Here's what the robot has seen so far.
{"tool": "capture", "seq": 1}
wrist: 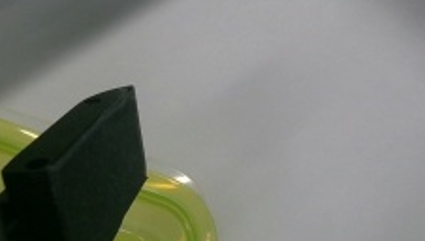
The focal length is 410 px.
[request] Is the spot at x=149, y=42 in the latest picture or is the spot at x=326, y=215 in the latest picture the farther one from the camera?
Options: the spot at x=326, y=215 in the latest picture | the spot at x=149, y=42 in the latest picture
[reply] the spot at x=149, y=42 in the latest picture
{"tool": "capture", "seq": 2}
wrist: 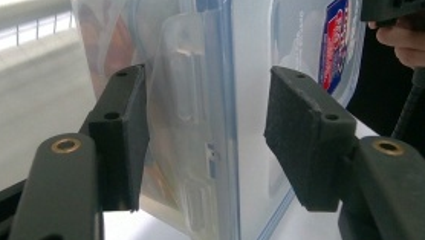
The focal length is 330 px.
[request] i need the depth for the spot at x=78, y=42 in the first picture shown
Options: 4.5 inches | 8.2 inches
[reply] 8.2 inches
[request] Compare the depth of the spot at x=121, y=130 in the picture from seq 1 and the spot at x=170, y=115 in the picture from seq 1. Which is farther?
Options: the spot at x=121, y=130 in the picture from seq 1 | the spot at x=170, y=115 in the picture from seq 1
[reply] the spot at x=170, y=115 in the picture from seq 1
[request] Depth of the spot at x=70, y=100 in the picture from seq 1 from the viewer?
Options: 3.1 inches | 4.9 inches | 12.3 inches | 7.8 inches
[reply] 7.8 inches
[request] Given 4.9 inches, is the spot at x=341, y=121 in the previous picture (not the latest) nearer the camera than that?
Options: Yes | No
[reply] No
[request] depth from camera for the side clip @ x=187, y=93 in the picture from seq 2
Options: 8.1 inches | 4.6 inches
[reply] 4.6 inches
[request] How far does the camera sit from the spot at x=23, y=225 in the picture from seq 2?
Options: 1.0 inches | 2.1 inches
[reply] 2.1 inches
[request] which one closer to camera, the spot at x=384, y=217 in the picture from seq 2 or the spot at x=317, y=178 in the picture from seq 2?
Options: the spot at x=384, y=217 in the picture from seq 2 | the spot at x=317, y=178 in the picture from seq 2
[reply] the spot at x=384, y=217 in the picture from seq 2
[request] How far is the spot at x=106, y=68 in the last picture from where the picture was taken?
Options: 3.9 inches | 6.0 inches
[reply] 6.0 inches
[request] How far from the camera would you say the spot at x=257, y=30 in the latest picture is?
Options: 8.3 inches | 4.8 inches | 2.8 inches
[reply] 4.8 inches
